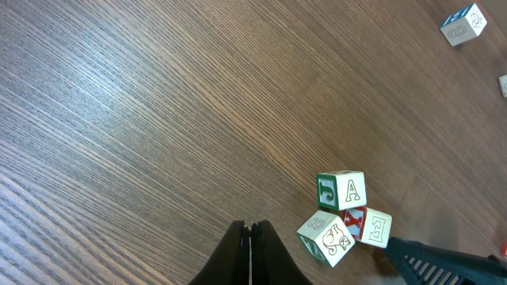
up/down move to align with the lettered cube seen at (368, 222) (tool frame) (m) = down: 0.087
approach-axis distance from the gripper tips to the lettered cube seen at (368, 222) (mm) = 99
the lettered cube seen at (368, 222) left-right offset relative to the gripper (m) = right: 0.100
